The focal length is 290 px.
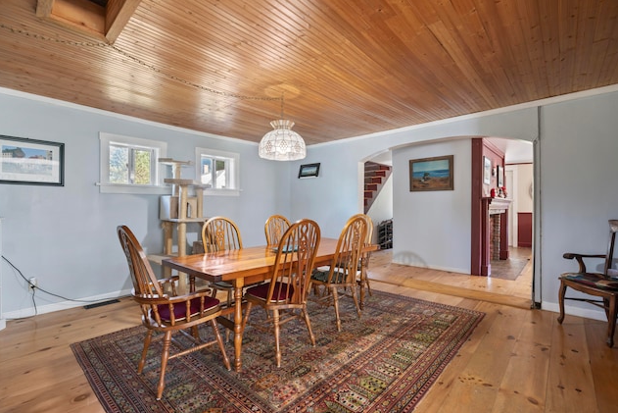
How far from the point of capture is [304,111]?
3.39 meters

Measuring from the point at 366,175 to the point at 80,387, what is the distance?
6411 mm

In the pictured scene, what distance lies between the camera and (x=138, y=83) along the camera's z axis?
2642 mm

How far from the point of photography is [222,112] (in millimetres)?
3443

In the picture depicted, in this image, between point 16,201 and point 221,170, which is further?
point 221,170

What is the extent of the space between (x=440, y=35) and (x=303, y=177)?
11.9 ft

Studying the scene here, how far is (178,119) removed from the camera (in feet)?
12.1

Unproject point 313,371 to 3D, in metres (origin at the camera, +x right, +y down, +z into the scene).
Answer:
(0.03, 1.05, 1.85)

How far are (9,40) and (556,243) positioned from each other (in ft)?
16.1

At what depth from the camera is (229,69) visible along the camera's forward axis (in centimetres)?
236

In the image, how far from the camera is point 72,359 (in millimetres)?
2035

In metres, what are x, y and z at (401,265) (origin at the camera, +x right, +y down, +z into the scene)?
(1.60, 1.02, 5.02)

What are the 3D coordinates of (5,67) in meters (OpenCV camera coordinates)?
(-2.43, -1.11, 2.34)

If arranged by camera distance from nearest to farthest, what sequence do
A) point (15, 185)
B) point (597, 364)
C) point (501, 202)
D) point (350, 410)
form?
1. point (350, 410)
2. point (597, 364)
3. point (15, 185)
4. point (501, 202)

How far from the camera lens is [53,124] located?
306cm

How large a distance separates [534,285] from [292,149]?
291 centimetres

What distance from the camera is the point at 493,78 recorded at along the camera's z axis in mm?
2536

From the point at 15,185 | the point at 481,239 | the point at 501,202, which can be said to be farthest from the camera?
the point at 501,202

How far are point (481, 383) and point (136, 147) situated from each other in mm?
4213

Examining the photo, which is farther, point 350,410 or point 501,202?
point 501,202

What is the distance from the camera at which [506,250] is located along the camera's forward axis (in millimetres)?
5775

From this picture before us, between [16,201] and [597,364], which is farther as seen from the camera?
[16,201]

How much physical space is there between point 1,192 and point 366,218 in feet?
11.7
